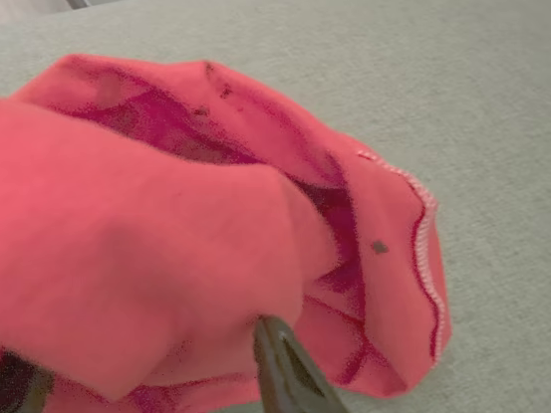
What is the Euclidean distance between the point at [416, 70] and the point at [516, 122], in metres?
Around 0.080 m.
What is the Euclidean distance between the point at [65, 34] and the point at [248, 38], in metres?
Around 0.146 m.
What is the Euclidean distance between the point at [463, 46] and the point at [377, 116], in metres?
Around 0.147 m.
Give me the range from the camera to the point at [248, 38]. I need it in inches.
I'd estimate 16.4 in.
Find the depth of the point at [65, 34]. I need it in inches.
I'd estimate 15.0 in.
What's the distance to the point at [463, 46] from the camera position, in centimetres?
I'd say 47.3 cm.
